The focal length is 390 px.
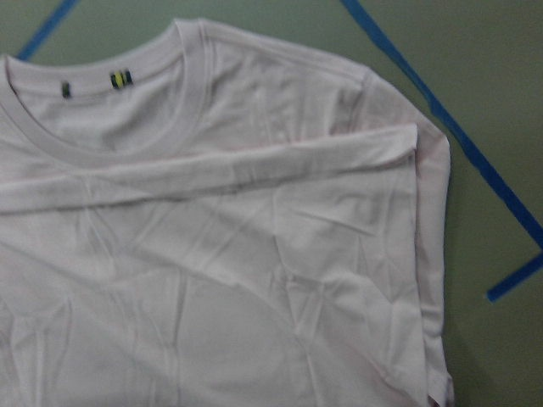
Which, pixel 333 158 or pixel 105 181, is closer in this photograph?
pixel 333 158

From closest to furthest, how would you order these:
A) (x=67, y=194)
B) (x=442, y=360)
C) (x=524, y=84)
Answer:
(x=524, y=84), (x=442, y=360), (x=67, y=194)

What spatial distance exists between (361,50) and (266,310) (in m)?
0.22

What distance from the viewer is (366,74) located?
0.978ft

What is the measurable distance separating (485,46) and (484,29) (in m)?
0.01

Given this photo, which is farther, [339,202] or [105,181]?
[105,181]

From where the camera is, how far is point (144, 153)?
0.33 metres

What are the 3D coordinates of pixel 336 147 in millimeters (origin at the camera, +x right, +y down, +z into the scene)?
(50, -43, 309)

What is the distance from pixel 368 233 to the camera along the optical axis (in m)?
0.32

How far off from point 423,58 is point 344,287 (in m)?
0.19

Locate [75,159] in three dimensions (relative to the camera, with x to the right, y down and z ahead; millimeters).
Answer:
(-169, -37, 337)

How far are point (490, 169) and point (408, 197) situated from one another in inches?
2.51

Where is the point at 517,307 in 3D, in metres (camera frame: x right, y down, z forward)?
(0.194, 0.084, 0.311)

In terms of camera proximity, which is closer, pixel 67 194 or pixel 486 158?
pixel 486 158

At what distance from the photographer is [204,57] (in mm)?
312

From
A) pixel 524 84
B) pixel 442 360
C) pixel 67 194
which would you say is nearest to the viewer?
pixel 524 84

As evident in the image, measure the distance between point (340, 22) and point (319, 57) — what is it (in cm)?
2.9

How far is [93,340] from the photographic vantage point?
0.36m

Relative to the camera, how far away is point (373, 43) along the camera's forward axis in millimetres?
295

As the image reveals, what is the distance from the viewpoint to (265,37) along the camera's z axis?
0.997ft

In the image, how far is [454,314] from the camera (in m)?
0.32

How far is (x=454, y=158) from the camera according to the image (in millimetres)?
300

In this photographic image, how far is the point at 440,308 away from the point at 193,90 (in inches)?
10.53
